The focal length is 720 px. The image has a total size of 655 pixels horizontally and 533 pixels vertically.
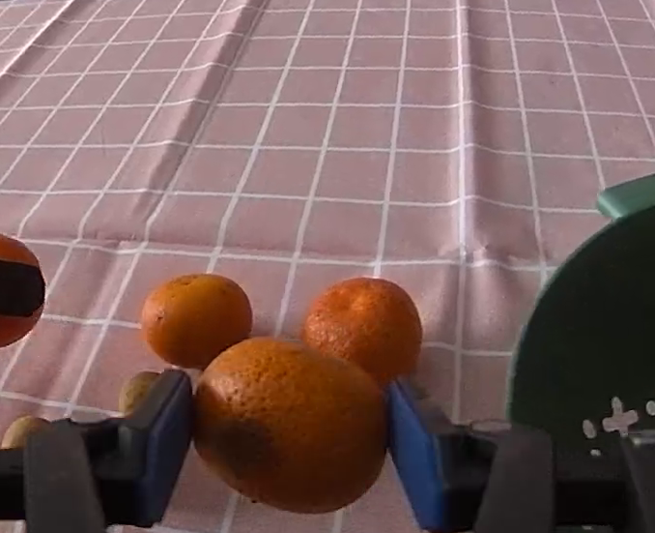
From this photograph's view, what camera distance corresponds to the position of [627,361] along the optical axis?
245mm

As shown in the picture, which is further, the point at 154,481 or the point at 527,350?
the point at 527,350

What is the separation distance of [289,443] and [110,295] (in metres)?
0.22

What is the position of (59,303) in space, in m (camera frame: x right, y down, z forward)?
(-0.127, 0.018, 0.328)

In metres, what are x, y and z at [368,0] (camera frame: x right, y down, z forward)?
(0.034, -0.209, 0.546)

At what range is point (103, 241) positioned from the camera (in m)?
0.36

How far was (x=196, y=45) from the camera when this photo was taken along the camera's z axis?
20.17 inches

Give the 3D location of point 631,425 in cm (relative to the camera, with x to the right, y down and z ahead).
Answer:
(11.5, 6.1, 25.3)

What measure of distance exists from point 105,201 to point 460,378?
8.36 inches

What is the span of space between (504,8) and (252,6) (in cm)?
19.9

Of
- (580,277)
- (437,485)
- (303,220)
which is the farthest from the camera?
(303,220)

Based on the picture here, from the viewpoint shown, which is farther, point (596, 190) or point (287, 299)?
point (596, 190)

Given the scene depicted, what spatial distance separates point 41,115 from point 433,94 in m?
0.26

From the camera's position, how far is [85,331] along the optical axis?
31.5 cm

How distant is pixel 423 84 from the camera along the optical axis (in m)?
0.45

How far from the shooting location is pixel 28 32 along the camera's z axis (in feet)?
1.88

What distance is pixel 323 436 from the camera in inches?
5.04

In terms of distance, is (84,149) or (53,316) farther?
(84,149)

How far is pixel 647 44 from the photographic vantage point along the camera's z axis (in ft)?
1.55

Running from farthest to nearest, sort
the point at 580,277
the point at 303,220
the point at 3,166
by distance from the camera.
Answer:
the point at 3,166 > the point at 303,220 > the point at 580,277

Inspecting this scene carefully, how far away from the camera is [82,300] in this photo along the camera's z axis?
1.076ft

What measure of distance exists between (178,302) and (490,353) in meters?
0.13
